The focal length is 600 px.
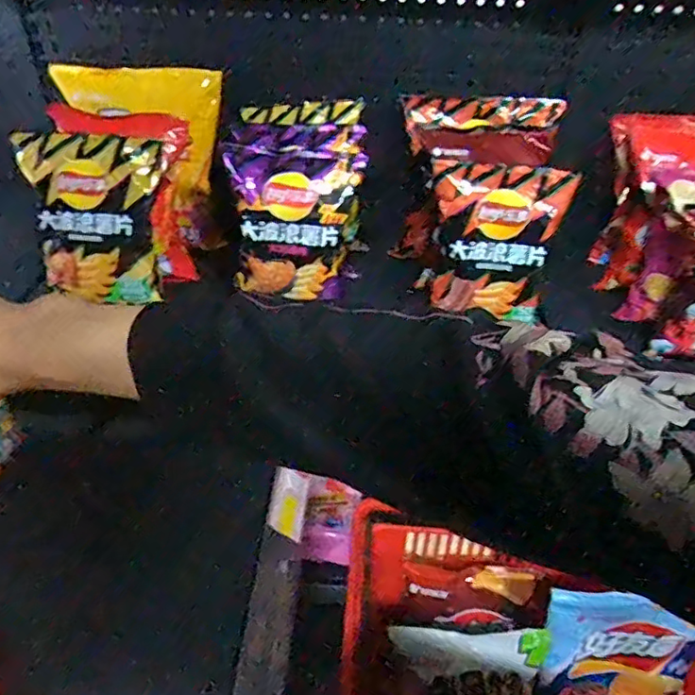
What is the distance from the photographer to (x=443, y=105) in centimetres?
78.7

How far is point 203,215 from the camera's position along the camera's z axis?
33.27 inches

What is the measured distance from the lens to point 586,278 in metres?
0.84

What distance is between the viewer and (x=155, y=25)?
0.81 m

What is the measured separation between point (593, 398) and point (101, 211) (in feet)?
1.99

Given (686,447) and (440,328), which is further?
(440,328)

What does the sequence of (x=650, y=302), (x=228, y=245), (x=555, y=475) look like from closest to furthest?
(x=555, y=475)
(x=650, y=302)
(x=228, y=245)

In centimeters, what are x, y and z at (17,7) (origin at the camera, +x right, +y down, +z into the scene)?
(-43.3, -44.7, 78.3)

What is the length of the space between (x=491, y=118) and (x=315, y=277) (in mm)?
323

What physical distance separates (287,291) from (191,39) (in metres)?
0.39

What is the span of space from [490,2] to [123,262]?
1.860 ft

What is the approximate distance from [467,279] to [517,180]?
0.12 m

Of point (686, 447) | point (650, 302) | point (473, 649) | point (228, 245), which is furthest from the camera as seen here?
point (228, 245)

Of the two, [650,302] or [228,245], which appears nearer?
[650,302]

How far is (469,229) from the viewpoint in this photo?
70.2cm

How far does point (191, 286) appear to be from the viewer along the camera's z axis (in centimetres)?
82.3

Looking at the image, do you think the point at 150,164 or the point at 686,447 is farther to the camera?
the point at 150,164

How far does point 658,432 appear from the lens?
0.736 ft

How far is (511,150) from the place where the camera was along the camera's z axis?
2.406 ft

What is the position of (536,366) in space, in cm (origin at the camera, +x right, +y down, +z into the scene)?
(8.3, 0.8, 26.1)

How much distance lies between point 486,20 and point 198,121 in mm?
408

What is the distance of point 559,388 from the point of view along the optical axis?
0.25 metres

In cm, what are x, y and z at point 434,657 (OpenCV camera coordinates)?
(9.4, 33.4, 64.3)
